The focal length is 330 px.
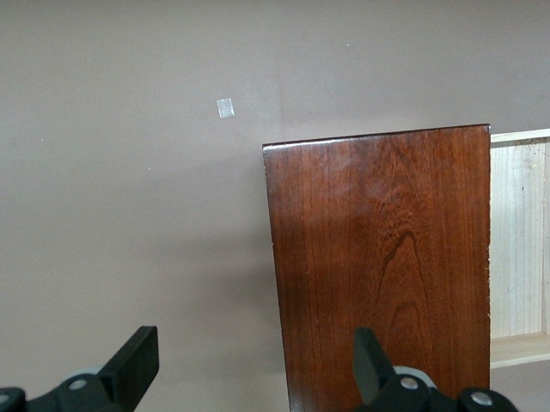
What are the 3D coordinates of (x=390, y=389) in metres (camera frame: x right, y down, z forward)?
(0.035, 0.056, 0.102)

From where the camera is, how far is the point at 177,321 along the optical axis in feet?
2.005

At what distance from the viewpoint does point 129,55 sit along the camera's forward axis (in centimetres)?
53.8

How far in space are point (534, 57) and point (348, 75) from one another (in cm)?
31.6

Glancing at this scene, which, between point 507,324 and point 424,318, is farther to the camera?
point 507,324

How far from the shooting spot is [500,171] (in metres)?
0.471

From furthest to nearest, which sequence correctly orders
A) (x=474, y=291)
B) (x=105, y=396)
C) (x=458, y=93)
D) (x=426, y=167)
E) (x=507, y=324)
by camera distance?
(x=458, y=93) > (x=507, y=324) > (x=474, y=291) > (x=426, y=167) > (x=105, y=396)

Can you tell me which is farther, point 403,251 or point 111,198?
point 111,198

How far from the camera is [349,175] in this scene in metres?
0.370

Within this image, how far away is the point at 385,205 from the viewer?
0.377 metres

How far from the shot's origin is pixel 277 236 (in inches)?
14.89

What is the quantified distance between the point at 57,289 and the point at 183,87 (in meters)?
0.427

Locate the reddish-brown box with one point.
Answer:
(378, 257)

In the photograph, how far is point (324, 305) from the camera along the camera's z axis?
1.286 ft

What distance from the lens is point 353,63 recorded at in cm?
55.1

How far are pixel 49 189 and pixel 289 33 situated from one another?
48.4 cm

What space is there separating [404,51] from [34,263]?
73.9 cm

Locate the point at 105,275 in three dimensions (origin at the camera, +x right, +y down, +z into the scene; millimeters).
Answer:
(-310, 119, 595)

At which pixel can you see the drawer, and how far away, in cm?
[520,240], 48.8 cm
